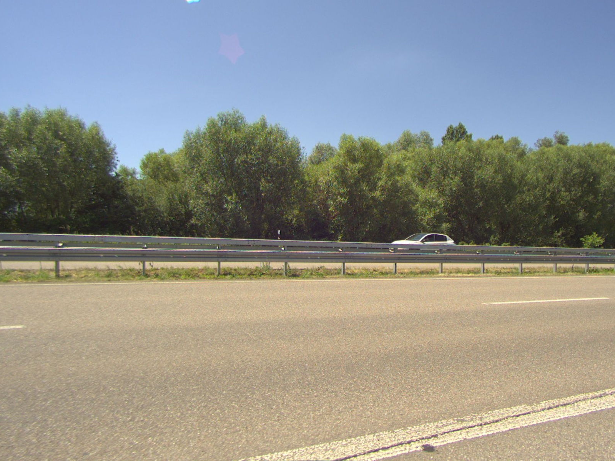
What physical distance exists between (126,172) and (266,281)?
2630 cm

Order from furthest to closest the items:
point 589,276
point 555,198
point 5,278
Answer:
point 555,198, point 589,276, point 5,278

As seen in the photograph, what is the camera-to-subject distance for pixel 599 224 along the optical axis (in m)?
41.6

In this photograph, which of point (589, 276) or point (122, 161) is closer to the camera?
point (589, 276)

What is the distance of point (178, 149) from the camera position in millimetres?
36661

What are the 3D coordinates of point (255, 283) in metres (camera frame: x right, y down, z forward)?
(-1.23, 1.20, 8.98)

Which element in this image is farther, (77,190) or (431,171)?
(431,171)

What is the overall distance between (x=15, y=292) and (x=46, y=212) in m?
23.2

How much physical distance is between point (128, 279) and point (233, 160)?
21977 mm

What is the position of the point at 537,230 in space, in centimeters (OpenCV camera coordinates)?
(2462, -1, 3975)

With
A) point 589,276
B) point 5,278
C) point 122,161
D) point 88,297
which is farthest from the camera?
point 122,161

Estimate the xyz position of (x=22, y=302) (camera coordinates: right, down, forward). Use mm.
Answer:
(-4545, 1109, 6157)

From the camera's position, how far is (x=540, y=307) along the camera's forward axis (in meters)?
7.15

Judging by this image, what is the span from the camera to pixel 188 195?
3011 cm

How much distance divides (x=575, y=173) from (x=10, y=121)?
2082 inches

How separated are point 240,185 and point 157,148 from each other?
12.8m

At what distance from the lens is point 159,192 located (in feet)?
102

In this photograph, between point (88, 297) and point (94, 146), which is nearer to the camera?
point (88, 297)

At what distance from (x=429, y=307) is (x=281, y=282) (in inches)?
147

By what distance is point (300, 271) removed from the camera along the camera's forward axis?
11.7 metres

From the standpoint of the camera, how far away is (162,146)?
37.6 m

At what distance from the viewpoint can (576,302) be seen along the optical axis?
7958 mm

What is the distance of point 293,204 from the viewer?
30.9 m
